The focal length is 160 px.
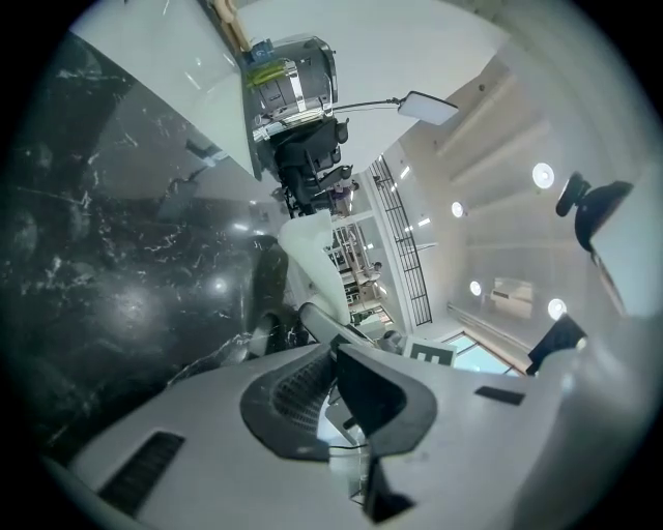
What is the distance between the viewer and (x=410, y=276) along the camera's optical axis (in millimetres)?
6559

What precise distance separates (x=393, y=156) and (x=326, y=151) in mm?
6497

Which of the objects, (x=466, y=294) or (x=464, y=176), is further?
(x=466, y=294)

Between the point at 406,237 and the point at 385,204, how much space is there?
176.0cm

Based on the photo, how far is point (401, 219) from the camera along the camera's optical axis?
21.459 ft

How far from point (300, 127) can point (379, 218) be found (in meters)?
5.58

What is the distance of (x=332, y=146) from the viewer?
1.69 m

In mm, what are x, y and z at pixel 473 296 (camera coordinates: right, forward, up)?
(6055, 5408, -1308)

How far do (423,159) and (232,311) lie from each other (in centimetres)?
845.5

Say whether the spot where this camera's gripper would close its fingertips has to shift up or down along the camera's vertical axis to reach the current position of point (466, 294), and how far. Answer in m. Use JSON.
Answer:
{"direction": "down", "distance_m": 1.236}

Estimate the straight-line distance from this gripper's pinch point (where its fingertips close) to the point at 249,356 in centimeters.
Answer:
7.8

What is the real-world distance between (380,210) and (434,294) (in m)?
4.61

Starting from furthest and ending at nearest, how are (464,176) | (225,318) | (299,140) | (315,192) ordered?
1. (464,176)
2. (315,192)
3. (299,140)
4. (225,318)

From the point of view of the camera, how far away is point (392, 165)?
6.38 meters

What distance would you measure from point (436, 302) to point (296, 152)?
7.93 metres

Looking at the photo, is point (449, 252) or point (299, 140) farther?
point (449, 252)

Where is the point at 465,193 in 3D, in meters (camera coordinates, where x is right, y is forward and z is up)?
(5.440, 5.007, 3.068)

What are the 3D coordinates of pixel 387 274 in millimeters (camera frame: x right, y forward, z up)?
(2505, 7120, -390)

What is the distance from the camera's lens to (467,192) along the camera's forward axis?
16.066 ft

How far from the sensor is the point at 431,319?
21.562ft

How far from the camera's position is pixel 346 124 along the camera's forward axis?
1.40m

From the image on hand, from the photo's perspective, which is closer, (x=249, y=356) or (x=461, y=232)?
(x=249, y=356)

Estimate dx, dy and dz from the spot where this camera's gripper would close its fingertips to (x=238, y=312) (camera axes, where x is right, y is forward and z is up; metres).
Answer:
(-0.086, 0.003, 0.016)

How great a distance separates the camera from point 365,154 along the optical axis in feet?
11.40

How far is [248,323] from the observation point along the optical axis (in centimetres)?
12.0

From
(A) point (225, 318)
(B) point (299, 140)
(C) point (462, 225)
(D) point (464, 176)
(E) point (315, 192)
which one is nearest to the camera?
(A) point (225, 318)

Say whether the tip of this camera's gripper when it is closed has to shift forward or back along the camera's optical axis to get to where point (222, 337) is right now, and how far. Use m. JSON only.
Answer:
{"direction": "back", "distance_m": 0.023}
